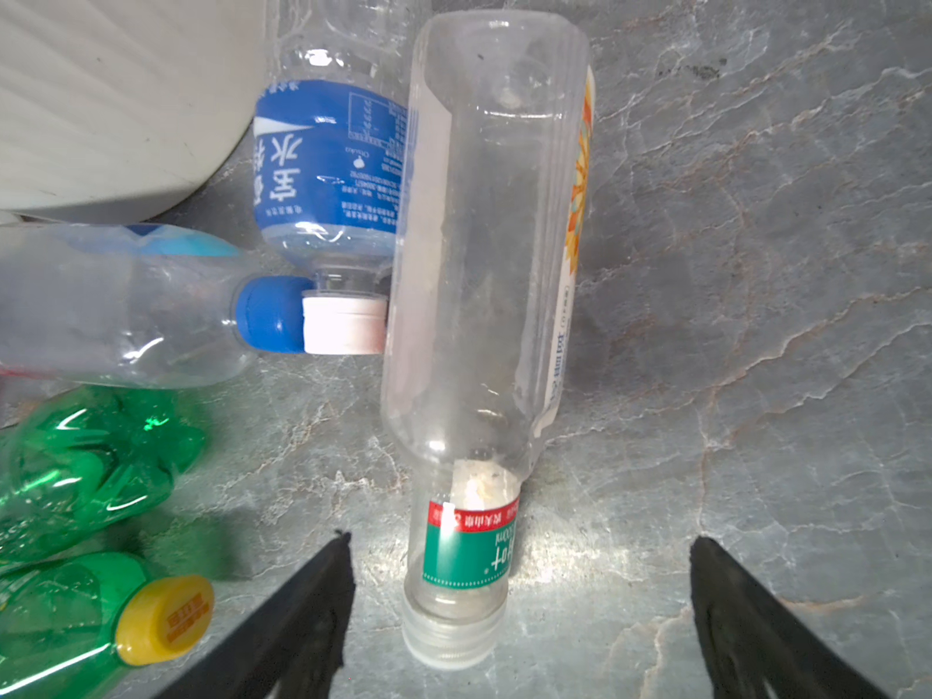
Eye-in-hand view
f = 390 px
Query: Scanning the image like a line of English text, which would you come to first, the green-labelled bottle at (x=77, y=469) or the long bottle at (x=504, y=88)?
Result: the green-labelled bottle
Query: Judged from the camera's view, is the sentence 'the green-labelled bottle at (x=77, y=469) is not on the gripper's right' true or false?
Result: true
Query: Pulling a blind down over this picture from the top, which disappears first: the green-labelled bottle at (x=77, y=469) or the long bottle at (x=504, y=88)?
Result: the long bottle
